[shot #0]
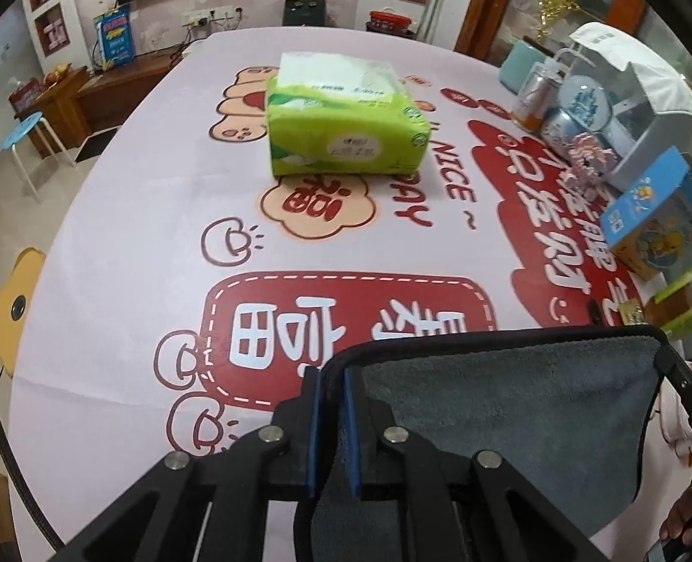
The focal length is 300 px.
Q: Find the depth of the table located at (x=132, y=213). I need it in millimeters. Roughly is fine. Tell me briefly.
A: About 218 millimetres.
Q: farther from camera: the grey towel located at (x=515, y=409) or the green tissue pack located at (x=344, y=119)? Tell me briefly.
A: The green tissue pack, I'd say.
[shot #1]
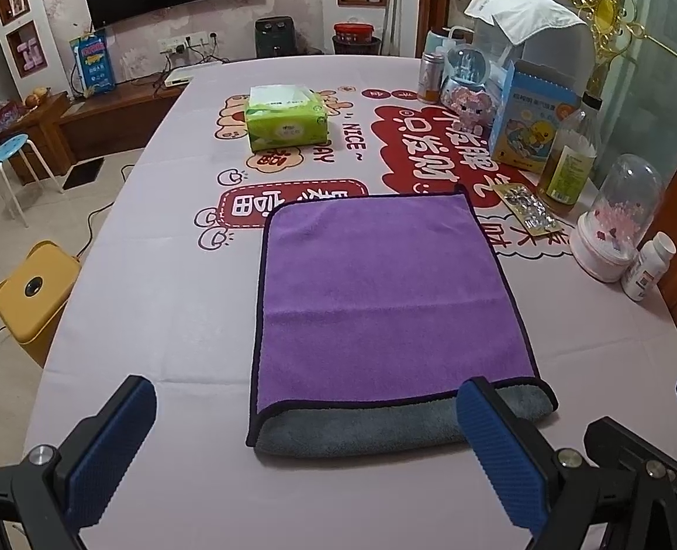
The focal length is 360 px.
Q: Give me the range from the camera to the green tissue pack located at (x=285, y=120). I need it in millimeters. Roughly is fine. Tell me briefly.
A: Around 545 millimetres.
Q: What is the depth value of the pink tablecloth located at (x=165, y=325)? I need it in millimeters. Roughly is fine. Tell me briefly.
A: That's 368 millimetres.
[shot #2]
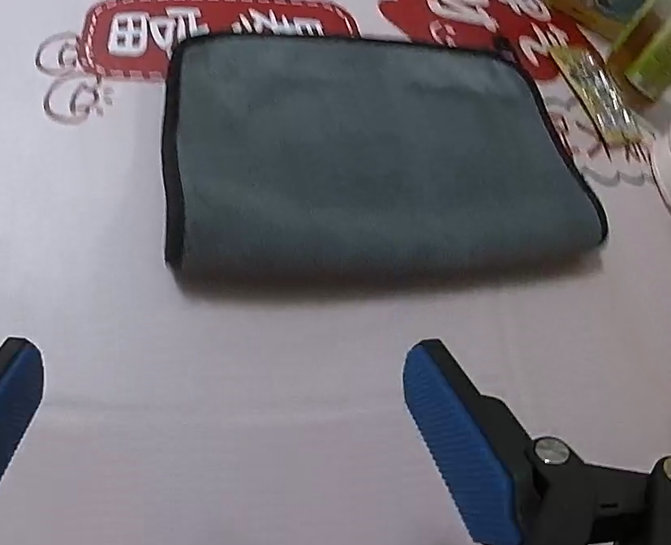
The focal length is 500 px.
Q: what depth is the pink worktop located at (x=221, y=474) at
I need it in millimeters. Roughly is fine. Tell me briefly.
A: Its depth is about 237 millimetres.
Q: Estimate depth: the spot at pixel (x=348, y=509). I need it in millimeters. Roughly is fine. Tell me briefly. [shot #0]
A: Its depth is about 127 millimetres.
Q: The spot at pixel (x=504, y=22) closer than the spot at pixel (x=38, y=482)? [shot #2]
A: Nope
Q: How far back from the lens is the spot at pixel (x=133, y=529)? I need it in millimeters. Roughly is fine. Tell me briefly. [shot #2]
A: It's roughly 214 millimetres from the lens.
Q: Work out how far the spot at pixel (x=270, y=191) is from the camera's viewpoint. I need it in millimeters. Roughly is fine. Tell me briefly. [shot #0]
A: Its depth is about 244 millimetres.
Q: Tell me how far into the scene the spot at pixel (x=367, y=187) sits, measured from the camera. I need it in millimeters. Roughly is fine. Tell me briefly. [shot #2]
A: It's roughly 300 millimetres from the lens.
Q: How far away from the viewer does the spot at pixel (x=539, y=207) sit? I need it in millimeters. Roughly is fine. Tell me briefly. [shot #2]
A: Close to 324 millimetres.
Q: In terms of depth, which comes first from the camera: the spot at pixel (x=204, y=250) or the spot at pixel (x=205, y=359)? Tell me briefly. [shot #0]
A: The spot at pixel (x=205, y=359) sits closer.
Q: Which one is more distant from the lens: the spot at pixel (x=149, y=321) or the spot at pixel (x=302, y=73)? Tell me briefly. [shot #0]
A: The spot at pixel (x=302, y=73), by depth.
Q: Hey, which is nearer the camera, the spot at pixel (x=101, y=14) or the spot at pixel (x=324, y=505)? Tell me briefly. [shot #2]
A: The spot at pixel (x=324, y=505).
